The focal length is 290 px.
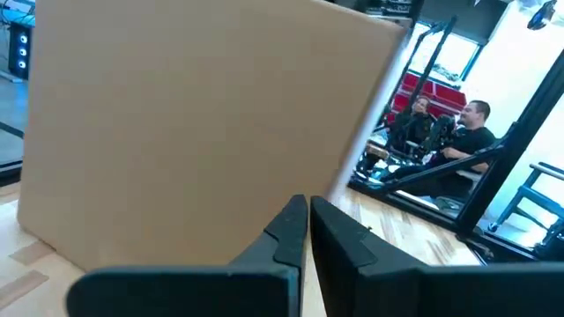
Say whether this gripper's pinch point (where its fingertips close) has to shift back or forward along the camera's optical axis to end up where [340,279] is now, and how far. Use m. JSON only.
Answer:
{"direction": "back", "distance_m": 0.041}

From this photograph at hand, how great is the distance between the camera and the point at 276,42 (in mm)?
163

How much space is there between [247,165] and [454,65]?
3942 millimetres

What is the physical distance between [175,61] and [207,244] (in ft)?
0.424

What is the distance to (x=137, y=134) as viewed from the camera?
0.210 metres

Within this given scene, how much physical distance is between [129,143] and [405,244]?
59.0 centimetres

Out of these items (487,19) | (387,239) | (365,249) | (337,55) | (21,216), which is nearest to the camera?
(365,249)

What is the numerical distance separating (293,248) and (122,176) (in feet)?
0.667

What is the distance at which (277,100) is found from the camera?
16.9 cm

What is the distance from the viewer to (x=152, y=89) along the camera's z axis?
0.650 ft

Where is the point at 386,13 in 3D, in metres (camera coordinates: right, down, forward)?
(0.110, -0.159, 0.305)

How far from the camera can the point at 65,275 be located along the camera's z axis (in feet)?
0.857

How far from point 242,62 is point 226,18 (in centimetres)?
2.7

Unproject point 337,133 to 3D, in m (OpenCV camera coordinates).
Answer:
(0.030, -0.016, 0.160)

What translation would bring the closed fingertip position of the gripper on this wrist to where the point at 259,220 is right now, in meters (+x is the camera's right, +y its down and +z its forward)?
(-0.026, 0.019, 0.072)

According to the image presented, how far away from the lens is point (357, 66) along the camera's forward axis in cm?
15.0

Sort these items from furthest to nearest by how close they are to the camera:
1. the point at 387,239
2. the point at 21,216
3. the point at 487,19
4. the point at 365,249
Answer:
the point at 487,19 > the point at 387,239 > the point at 21,216 > the point at 365,249

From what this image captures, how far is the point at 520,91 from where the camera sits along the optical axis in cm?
320.7

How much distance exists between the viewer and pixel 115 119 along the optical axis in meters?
0.212

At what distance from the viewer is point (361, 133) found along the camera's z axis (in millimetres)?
157

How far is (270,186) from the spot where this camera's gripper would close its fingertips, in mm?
70

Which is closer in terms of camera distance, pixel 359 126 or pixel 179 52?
pixel 359 126

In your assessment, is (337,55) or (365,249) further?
(337,55)

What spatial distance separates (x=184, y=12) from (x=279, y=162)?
11.2cm

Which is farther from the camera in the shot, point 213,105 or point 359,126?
point 213,105

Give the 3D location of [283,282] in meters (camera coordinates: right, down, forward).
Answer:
(0.000, 0.015, 0.034)

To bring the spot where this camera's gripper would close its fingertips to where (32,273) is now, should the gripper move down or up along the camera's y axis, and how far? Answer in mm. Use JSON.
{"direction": "down", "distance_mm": 81}
